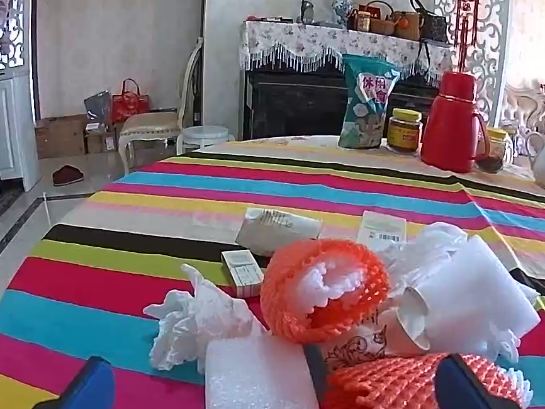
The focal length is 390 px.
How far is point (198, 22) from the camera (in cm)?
343.8
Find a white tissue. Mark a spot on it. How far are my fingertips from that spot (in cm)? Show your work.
Where the fingertips would meet: at (274, 353), depth ≈ 13.1 cm
White tissue: at (205, 316), depth ≈ 26.8 cm
Ahead = object depth - fingertip depth = 26.8 - 13.1 = 13.7 cm
Right of the fingertips ≈ -4.9 cm
Down from the fingertips ≈ 1.0 cm
Straight-line distance = sqrt(ahead^2 + right^2 + down^2) = sqrt(13.7^2 + (-4.9)^2 + 1.0^2) = 14.6 cm
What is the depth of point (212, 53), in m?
2.486
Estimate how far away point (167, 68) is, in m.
3.616
